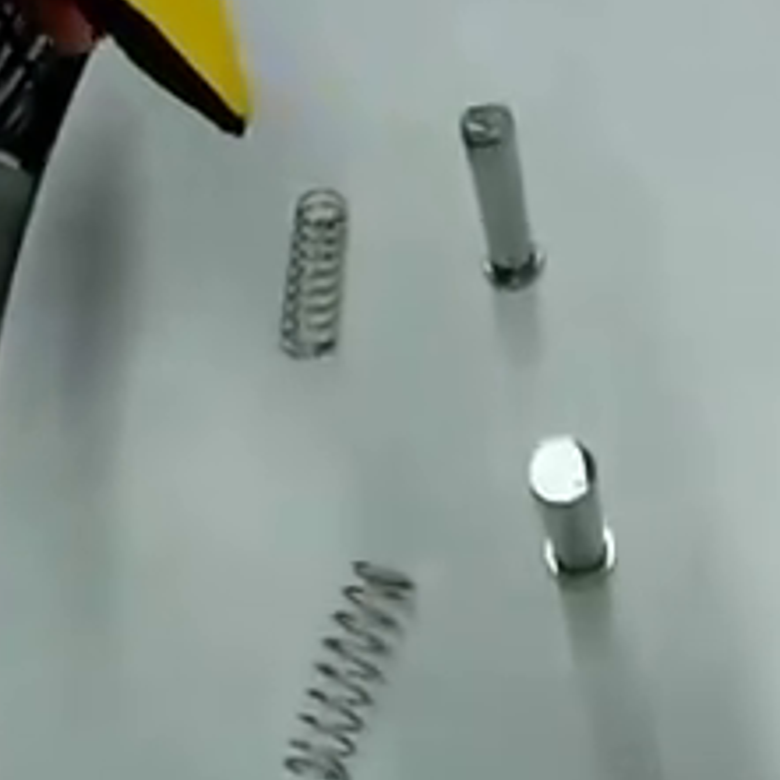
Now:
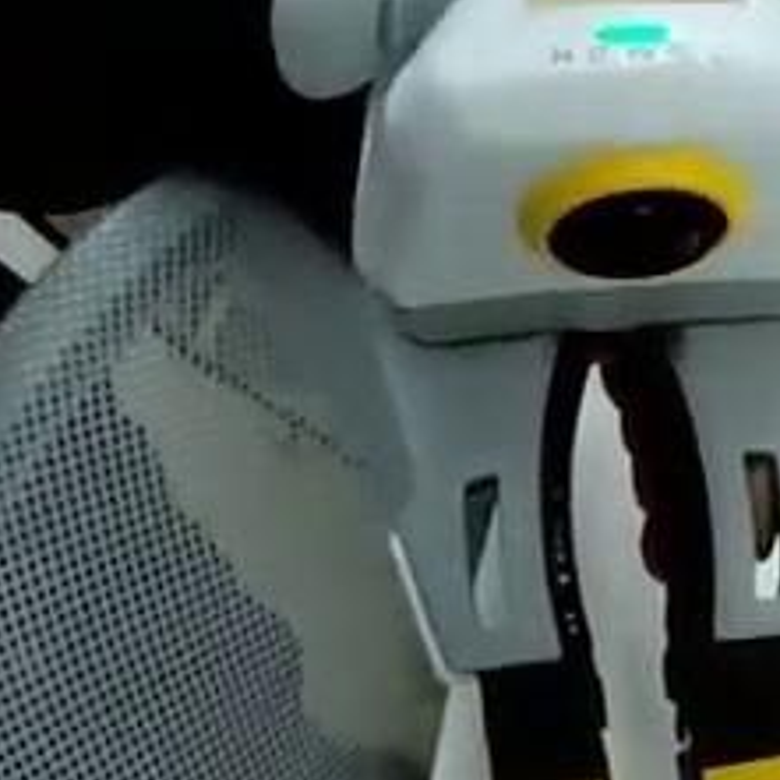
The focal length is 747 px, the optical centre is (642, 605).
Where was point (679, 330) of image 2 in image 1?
moved
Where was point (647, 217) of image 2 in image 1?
moved
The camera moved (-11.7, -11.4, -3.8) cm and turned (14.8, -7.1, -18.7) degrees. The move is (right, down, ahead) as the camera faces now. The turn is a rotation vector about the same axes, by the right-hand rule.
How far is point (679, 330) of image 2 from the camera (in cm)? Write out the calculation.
In image 1: it moved, so can't triangulate
Depth by eye ~ 12.3 cm
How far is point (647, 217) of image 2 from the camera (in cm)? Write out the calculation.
In image 1: it moved, so can't triangulate
Depth by eye ~ 7.5 cm
